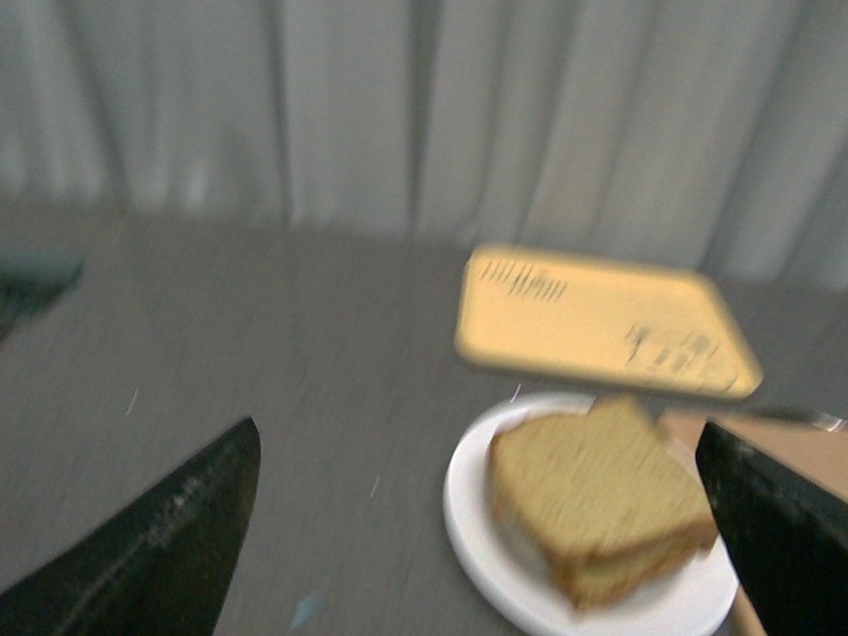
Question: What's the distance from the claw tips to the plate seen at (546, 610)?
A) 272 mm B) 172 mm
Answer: A

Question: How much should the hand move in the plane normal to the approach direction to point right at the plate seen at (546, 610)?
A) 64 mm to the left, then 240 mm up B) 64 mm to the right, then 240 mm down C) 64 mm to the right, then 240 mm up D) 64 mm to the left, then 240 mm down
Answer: B

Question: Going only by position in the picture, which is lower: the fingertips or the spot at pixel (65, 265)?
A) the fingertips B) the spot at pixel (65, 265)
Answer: A

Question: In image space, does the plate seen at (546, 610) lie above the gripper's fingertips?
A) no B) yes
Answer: A

